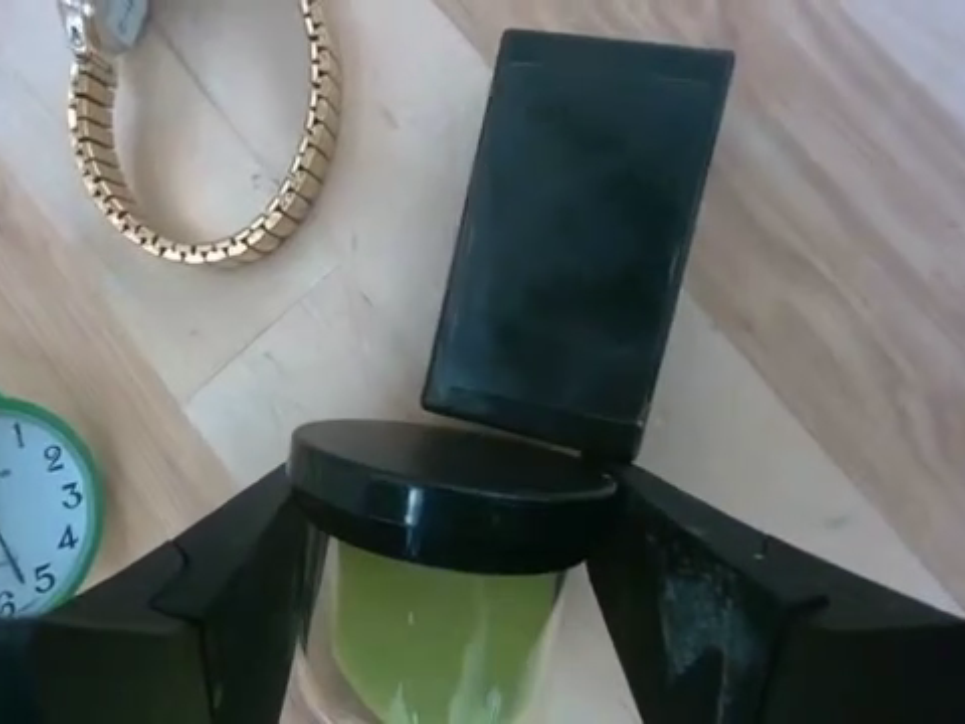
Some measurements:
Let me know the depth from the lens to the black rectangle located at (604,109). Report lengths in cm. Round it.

10

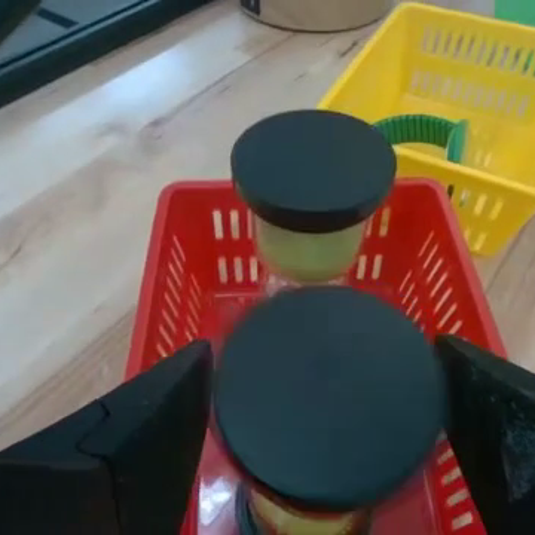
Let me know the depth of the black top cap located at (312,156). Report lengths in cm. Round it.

13

